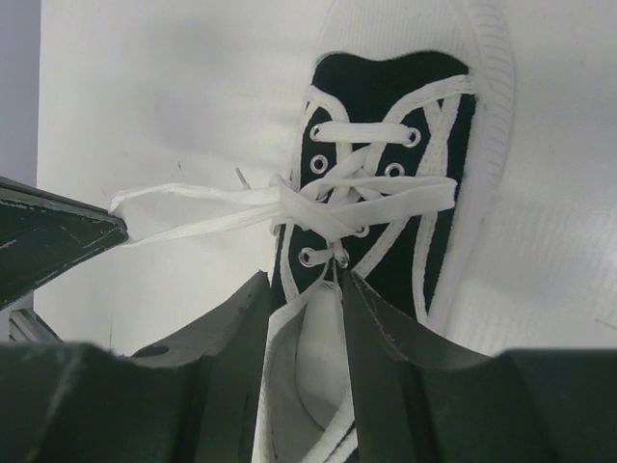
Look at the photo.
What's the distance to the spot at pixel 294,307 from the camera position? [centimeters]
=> 16.0 cm
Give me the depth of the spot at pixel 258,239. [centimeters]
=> 26.8 cm
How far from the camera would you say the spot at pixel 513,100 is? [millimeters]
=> 166 mm
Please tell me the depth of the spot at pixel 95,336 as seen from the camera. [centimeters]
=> 43.0 cm
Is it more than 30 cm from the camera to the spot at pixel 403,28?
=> no
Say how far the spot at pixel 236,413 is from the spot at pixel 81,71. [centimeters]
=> 43.6 cm
